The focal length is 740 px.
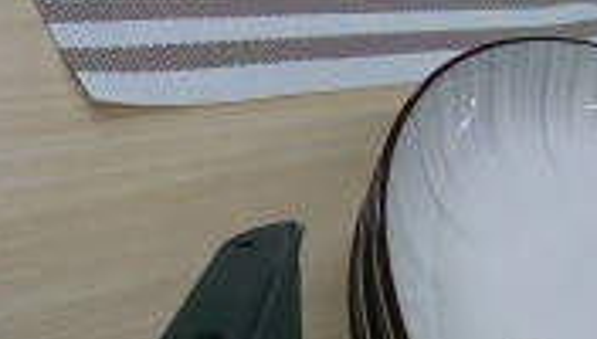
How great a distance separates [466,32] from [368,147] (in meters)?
0.089

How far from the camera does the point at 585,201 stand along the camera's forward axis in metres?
0.210

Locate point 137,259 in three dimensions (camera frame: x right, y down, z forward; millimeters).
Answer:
(-34, 20, 165)

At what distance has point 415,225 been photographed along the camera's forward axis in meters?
0.170

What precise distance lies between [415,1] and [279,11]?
0.197ft

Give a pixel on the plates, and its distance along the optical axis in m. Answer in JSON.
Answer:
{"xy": [537, 211], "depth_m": 0.200}

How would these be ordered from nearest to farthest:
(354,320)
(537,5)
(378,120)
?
(354,320) < (378,120) < (537,5)

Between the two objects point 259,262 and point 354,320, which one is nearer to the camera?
point 259,262

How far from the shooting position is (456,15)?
283mm

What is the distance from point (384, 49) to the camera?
9.90 inches

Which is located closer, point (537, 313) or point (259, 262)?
point (259, 262)

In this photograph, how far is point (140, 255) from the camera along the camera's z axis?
166 millimetres

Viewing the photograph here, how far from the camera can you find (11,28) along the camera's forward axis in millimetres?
206

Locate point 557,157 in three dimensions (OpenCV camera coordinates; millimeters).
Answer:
(78, -4, 212)

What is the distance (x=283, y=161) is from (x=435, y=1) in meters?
0.121

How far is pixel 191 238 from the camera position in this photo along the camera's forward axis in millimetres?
173

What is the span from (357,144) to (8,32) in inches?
3.77

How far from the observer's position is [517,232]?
0.193m
